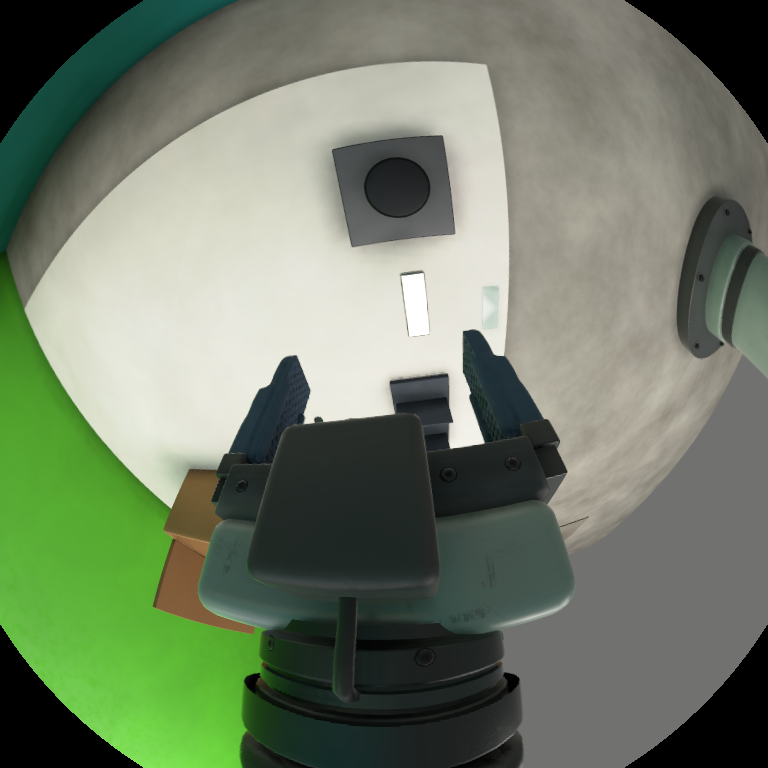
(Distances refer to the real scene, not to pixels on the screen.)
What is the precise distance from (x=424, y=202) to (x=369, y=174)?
0.061m

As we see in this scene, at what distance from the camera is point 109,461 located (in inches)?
27.14

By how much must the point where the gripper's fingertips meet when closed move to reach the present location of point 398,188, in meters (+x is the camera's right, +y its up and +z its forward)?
(0.016, 0.176, 0.059)

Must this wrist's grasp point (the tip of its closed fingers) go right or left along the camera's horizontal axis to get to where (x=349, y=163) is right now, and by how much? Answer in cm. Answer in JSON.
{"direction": "left", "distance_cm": 3.5}

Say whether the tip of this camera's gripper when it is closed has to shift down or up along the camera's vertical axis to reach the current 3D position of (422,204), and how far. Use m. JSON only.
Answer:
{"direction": "up", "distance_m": 0.164}

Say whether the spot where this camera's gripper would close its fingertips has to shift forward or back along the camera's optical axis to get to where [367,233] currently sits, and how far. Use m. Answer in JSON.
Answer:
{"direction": "forward", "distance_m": 0.114}

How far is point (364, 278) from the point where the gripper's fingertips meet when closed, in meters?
0.236

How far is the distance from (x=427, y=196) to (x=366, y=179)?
0.062 metres

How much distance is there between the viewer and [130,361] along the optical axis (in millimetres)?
421

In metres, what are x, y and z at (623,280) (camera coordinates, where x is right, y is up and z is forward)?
(0.464, 0.201, 0.358)

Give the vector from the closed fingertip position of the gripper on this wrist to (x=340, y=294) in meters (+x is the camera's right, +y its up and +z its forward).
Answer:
(-0.060, 0.113, 0.209)

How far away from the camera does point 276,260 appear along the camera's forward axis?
33.1 centimetres

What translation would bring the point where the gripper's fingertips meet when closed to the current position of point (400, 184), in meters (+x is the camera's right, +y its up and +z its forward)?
(0.017, 0.180, 0.057)

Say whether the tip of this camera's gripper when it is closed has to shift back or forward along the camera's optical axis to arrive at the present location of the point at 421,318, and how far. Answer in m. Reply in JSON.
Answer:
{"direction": "forward", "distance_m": 0.115}

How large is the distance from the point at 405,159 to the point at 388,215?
0.204 ft

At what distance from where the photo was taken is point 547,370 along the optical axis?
0.490 m

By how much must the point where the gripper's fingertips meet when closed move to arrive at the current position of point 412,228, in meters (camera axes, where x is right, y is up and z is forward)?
(0.033, 0.160, 0.110)

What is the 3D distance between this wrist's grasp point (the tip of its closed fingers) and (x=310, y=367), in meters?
0.309

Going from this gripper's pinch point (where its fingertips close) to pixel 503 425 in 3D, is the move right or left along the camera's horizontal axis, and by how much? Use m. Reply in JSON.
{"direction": "right", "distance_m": 0.044}

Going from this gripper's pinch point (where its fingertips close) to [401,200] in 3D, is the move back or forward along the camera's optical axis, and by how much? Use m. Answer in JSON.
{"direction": "forward", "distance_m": 0.067}
